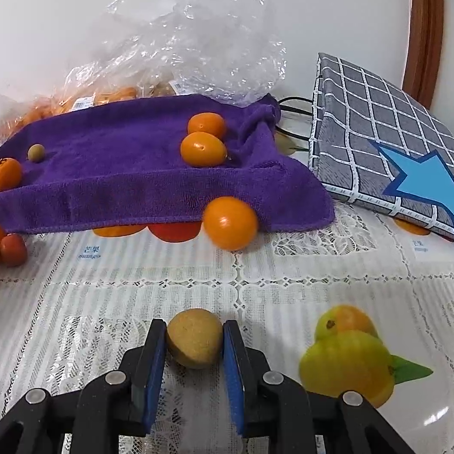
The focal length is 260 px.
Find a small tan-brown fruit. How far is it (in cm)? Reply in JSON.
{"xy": [195, 343], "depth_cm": 10.5}
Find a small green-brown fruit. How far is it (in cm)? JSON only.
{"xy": [36, 153], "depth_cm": 26.3}
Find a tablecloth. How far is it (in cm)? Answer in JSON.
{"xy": [318, 278], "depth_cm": 14.4}
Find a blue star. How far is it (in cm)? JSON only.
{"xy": [404, 166], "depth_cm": 19.3}
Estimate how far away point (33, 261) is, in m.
0.170
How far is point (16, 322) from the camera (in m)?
0.137
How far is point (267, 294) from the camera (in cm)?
14.0
